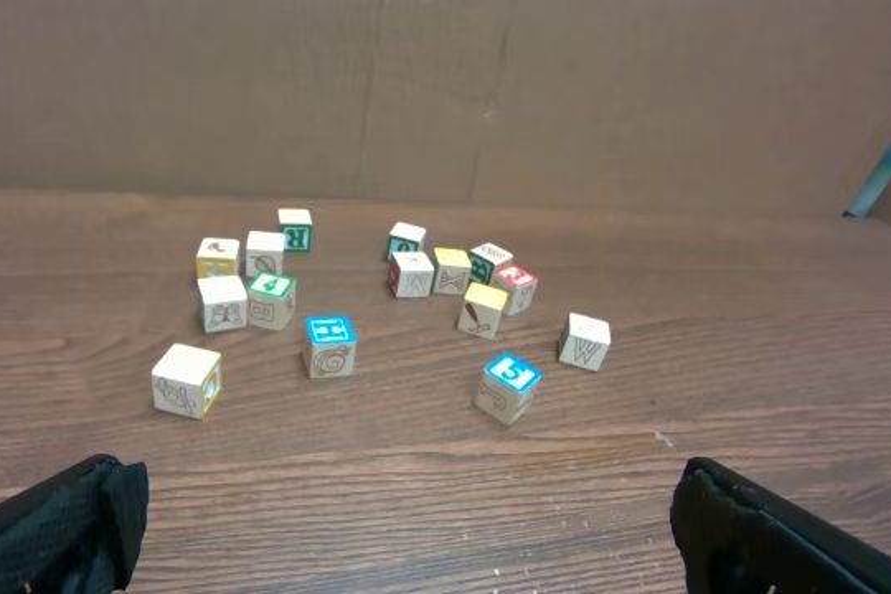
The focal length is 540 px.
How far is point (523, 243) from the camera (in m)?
0.605
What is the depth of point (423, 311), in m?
0.458
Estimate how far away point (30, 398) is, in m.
0.317
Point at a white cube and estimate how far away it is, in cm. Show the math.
Location: (185, 373)
Edge pixels: (178, 412), (194, 346)
Span in the image = √((194 − 178)² + (412 − 346)²) = 68 px
Actual span ≈ 4.0 cm
Depth = focal length × actual span ÷ span in the image = 540 × 4.0 ÷ 68 = 31.8 cm
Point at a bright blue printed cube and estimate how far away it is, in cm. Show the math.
Location: (509, 378)
Edge pixels: (493, 414), (520, 359)
Span in the image = √((520 − 493)² + (414 − 359)²) = 61 px
Actual span ≈ 4.1 cm
Depth = focal length × actual span ÷ span in the image = 540 × 4.1 ÷ 61 = 36.3 cm
